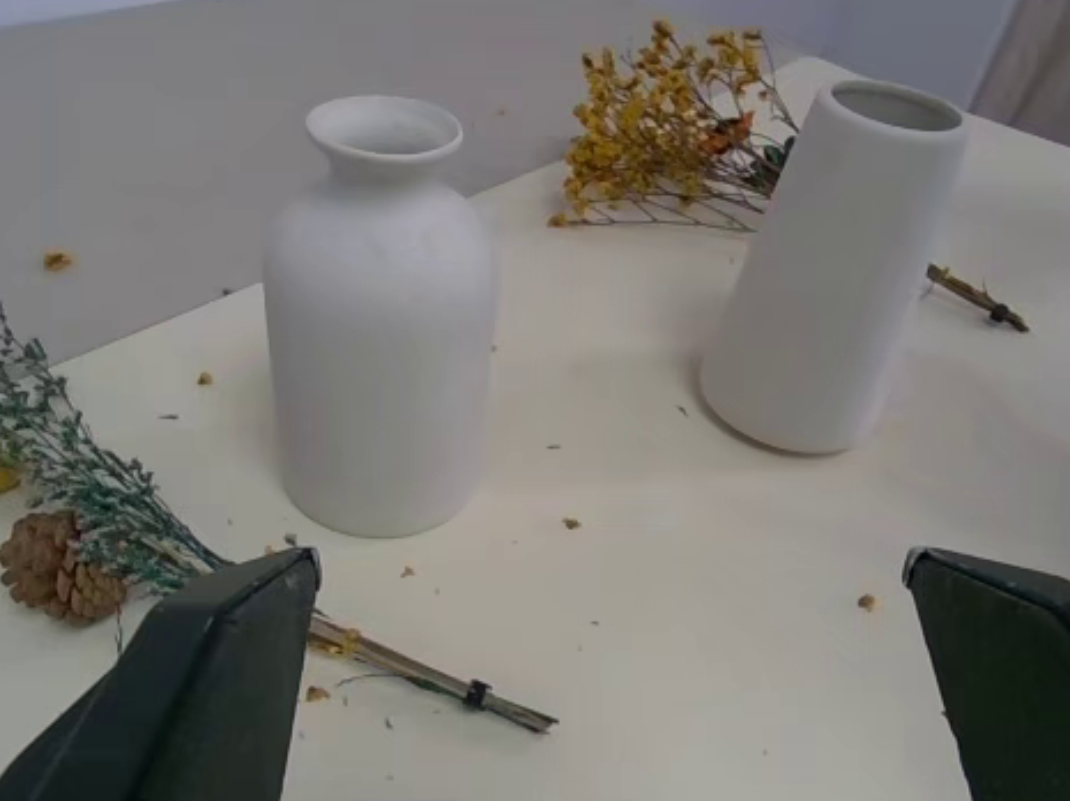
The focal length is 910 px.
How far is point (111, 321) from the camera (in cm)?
41.2
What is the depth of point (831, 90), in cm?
32.9
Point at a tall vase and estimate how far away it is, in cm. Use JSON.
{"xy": [380, 263], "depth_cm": 26.8}
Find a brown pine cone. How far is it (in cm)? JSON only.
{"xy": [44, 574], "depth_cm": 27.7}
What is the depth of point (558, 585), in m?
0.329
